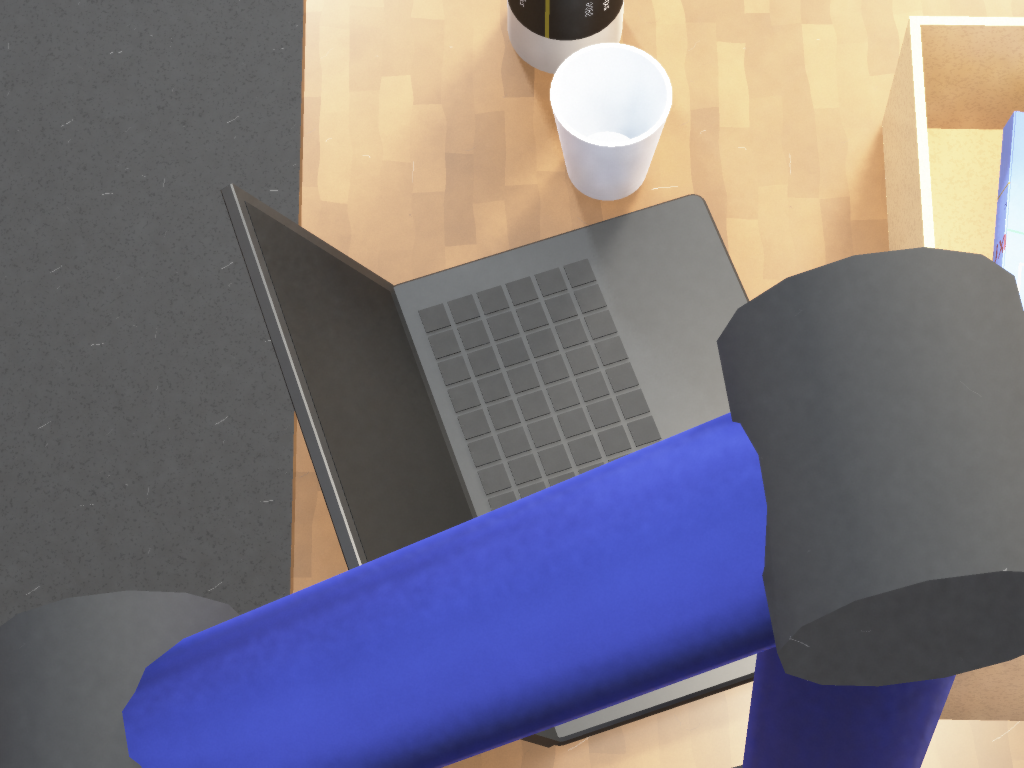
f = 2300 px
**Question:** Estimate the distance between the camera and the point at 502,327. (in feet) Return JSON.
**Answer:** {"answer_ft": 4.6}

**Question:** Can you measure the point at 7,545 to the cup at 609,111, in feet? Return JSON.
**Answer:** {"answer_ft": 2.8}

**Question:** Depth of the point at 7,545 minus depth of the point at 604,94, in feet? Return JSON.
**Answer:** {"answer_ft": 2.0}

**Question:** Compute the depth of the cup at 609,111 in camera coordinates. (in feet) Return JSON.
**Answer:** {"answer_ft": 4.8}

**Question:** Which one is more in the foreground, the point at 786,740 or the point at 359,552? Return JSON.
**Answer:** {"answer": "point at 786,740"}

